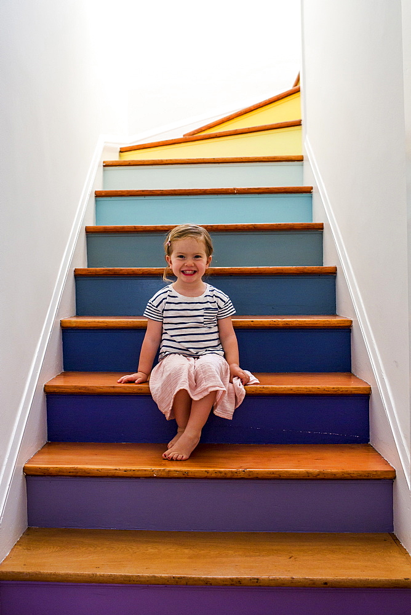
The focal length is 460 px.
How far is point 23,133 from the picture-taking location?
1.30 meters

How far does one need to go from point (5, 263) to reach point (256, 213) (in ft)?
4.09

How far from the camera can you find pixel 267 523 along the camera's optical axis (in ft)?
3.86

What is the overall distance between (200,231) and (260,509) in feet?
2.73

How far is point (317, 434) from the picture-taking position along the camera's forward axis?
1.34m

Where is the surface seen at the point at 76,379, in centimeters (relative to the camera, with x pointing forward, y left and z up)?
(144, 40, -22)

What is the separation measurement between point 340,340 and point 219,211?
0.91m

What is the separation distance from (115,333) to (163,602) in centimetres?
80

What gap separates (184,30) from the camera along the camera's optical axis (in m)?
3.63

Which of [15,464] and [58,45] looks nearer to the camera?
[15,464]

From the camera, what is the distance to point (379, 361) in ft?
4.17

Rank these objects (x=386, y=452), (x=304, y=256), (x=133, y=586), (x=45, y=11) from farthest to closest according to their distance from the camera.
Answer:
(x=304, y=256)
(x=45, y=11)
(x=386, y=452)
(x=133, y=586)

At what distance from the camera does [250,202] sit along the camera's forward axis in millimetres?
2117

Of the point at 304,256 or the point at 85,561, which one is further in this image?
the point at 304,256

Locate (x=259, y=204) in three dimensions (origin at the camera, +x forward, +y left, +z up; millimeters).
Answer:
(2115, -246, 471)

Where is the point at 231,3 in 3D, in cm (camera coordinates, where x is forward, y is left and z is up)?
(358, -20, 235)

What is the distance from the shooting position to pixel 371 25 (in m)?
1.30

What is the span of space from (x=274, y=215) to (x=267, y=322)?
0.78 m

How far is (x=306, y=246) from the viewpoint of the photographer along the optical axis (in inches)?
75.4

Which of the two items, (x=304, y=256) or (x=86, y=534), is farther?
(x=304, y=256)

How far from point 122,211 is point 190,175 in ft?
1.38

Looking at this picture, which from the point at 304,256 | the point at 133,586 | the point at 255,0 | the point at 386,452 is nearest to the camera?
the point at 133,586

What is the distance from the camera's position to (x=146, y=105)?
3639mm
